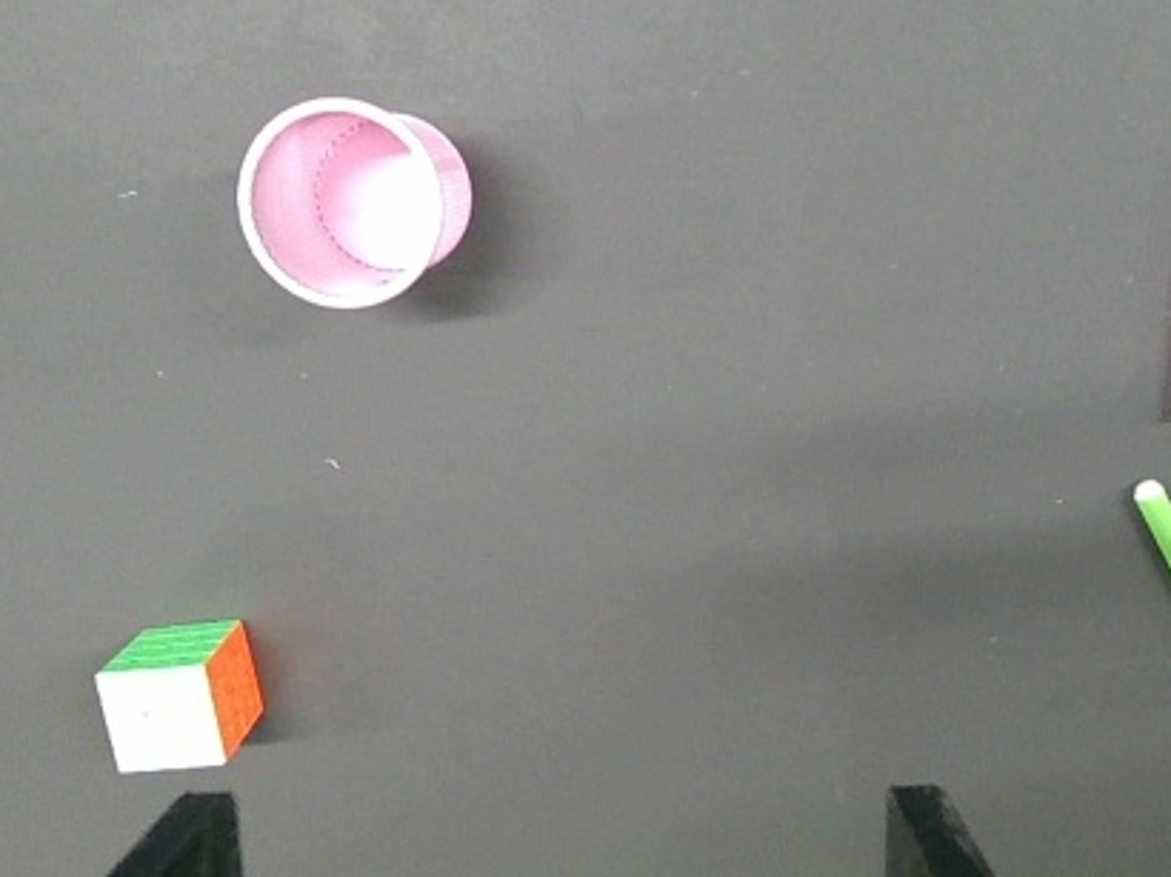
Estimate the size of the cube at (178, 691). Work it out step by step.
Actual size ≈ 8.4 cm
Opposite edges: (163, 625), (196, 767)
Apparent size = √((196 − 163)² + (767 − 625)²) = 146 px
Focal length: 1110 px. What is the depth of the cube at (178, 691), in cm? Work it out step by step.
Depth = focal length × actual size / apparent size = 1110 × 8.4 / 146 = 63.9 cm
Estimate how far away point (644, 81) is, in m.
0.557
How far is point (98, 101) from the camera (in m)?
0.567
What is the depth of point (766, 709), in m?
0.646
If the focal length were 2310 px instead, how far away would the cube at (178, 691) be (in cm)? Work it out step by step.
Depth = focal length × actual size / apparent size = 2310 × 8.4 / 146 = 132.9 cm
